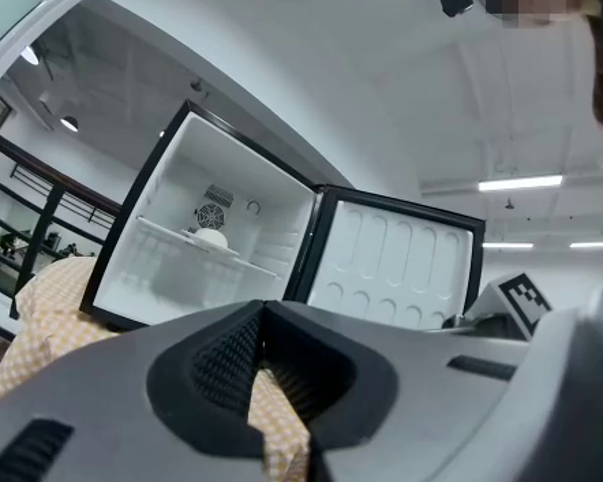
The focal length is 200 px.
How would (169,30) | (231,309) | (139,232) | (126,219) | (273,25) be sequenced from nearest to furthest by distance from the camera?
(231,309)
(126,219)
(139,232)
(169,30)
(273,25)

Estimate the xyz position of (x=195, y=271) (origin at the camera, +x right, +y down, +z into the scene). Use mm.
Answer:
(-307, 98, 563)

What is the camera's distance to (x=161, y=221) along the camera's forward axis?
0.482 meters

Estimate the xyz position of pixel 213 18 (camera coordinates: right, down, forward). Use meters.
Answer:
(-0.606, -1.738, 0.944)

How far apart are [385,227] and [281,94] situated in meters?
1.609

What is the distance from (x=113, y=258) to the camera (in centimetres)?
27.3

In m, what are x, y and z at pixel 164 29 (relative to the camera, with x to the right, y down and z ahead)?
(-0.864, -1.415, 0.733)

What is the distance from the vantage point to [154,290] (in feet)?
1.553

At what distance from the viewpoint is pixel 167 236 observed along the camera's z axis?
19.63 inches

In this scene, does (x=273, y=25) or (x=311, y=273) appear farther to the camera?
(x=273, y=25)

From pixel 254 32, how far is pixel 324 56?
804 mm

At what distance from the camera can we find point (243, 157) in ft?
1.484

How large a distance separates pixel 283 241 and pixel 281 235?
2.1cm

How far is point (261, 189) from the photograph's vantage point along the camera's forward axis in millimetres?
604

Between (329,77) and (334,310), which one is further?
(329,77)

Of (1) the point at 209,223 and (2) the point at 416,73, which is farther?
(2) the point at 416,73

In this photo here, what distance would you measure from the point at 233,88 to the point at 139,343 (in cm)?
174.9

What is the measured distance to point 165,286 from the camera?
0.506 m

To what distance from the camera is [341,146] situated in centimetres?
212.7

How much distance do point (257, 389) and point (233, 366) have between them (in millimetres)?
375

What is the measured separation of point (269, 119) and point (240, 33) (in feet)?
2.645

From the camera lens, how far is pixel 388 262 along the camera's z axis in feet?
1.575

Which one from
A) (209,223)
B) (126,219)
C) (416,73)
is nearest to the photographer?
(126,219)
